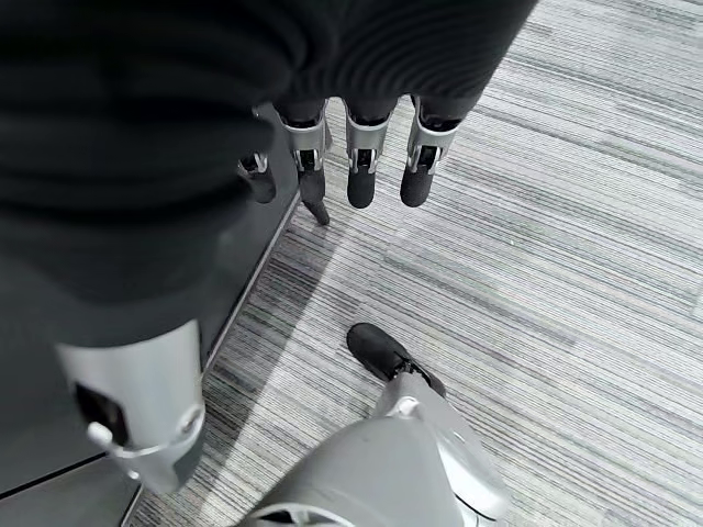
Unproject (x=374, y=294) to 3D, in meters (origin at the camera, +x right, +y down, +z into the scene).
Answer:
(0.067, 0.025, 0.605)

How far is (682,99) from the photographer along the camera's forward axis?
577 mm

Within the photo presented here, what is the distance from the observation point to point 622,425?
50.9cm

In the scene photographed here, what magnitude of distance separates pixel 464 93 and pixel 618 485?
654 mm

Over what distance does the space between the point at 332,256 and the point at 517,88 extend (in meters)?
0.454

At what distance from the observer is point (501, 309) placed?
0.565 m

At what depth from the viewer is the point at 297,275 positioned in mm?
637

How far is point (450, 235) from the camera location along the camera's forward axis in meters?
0.602

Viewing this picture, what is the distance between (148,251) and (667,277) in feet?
2.356

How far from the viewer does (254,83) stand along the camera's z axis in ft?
0.200

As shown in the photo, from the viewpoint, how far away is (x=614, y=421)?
51.2 centimetres

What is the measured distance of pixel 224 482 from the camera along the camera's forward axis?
58.5 cm

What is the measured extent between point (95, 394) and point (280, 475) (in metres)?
0.579

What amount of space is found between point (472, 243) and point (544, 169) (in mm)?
176

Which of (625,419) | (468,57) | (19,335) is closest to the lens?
(468,57)

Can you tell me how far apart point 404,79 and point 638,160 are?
28.05 inches

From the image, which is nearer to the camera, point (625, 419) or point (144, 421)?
point (144, 421)

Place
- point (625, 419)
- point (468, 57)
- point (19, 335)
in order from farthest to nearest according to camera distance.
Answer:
point (625, 419) > point (19, 335) > point (468, 57)

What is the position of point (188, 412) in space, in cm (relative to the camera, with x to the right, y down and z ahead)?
(-4.0, 3.6, 9.4)

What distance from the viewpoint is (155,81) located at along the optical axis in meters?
0.049

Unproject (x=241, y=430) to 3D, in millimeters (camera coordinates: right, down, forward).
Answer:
(-162, 259, 599)

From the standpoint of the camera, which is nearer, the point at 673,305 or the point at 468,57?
the point at 468,57

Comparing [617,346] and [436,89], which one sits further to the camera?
[617,346]
